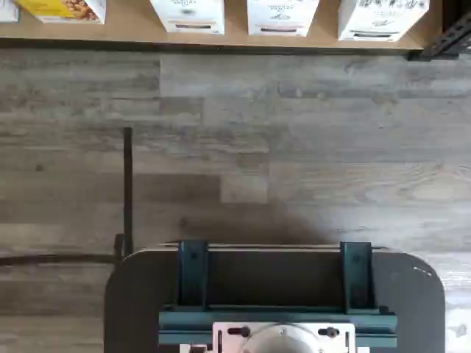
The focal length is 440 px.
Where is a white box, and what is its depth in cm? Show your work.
Pixel: (365, 20)
Edges: (338, 20), (417, 20)
Size in pixels = 417 - 338 = 79 px
True size ≈ 15.0 cm
Depth = focal length · true size / size in pixels = 440 · 15.0 / 79 = 83.5 cm
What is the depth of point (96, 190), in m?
1.007
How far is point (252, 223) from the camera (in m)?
0.998
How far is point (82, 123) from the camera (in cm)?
100.4
